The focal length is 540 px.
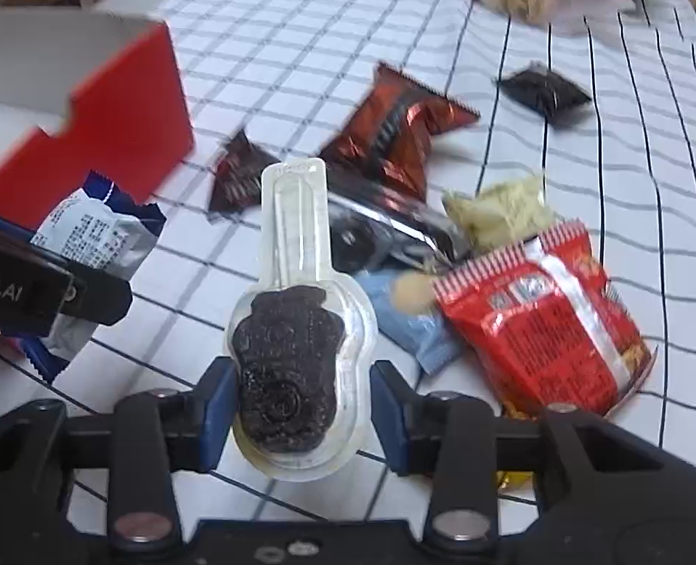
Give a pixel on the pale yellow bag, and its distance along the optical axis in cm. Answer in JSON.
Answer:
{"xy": [498, 211], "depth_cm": 29.0}

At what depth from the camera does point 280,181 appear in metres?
0.175

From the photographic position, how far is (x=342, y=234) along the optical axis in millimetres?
314

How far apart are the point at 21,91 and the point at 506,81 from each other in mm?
444

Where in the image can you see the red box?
(54,112)

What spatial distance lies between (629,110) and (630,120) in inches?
0.68

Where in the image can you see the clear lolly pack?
(298, 323)

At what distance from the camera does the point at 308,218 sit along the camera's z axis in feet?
0.552

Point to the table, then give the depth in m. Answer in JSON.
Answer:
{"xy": [316, 40], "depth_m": 0.502}

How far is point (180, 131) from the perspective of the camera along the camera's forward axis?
0.370m

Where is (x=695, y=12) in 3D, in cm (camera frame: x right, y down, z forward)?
(52.2, -38.0, 60.1)

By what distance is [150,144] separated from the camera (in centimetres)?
34.1

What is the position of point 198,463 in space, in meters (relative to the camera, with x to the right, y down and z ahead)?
(-0.028, 0.035, 0.096)

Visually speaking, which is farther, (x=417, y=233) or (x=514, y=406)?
(x=417, y=233)

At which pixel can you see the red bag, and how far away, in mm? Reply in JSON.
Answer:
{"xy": [542, 323], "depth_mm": 260}

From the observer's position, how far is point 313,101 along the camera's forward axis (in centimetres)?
43.4

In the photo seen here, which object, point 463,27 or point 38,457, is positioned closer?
point 38,457

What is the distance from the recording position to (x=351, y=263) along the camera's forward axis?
12.34 inches

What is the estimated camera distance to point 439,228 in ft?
1.021

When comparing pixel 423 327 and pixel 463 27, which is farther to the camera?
pixel 463 27

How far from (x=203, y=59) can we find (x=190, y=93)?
60 mm

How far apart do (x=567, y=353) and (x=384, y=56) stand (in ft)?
1.129
